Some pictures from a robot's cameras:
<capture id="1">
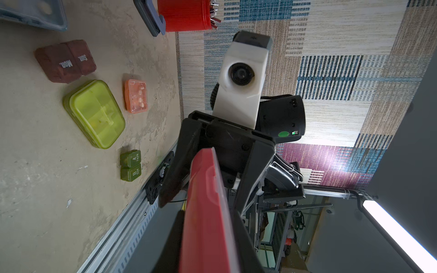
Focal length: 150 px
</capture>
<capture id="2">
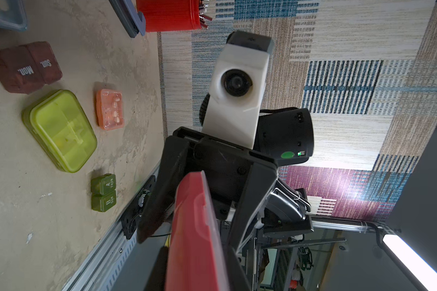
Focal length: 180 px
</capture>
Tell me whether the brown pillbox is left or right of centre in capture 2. left
